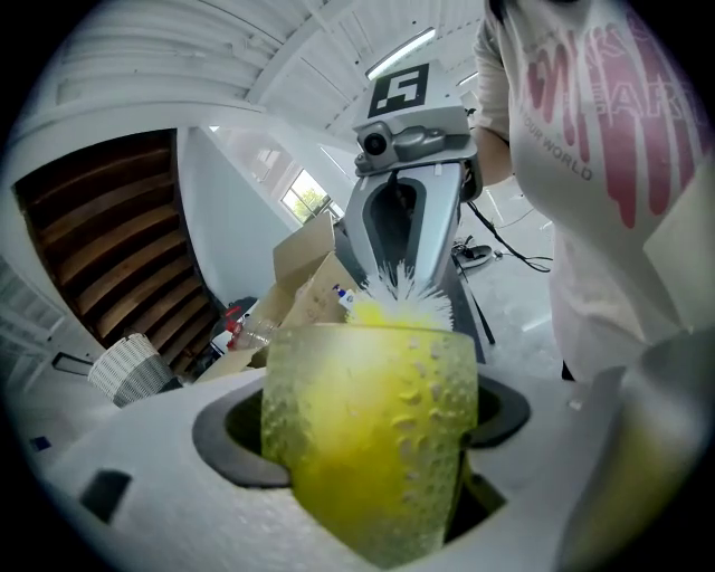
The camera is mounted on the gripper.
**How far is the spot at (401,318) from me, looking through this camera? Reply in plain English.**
Estimated at 7.4 cm.

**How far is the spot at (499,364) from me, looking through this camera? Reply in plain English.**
Estimated at 68.1 cm.

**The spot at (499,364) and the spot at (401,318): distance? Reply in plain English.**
Best guess: 101.4 cm.

